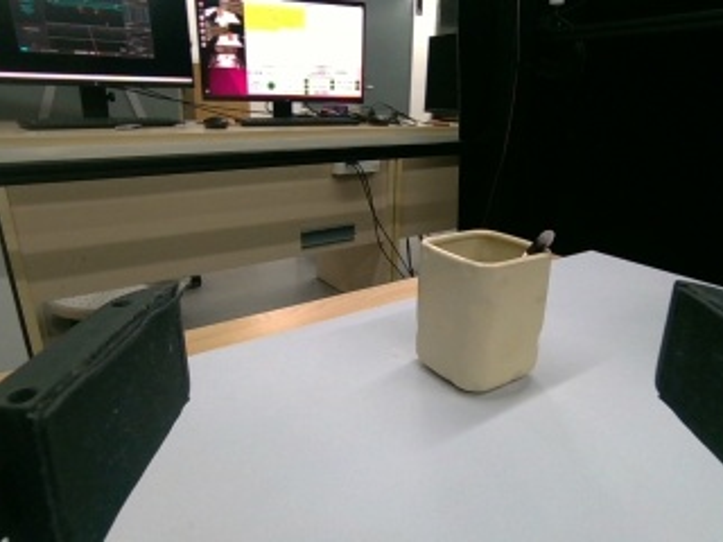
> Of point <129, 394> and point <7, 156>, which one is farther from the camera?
Point <7, 156>
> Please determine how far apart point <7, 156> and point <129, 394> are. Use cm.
132.8 centimetres
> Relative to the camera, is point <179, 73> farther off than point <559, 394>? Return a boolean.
True
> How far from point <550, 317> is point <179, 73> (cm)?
155.3 centimetres
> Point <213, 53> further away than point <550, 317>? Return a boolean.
True
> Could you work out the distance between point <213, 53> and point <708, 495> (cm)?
179.3 centimetres
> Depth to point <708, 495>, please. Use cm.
27.6 centimetres
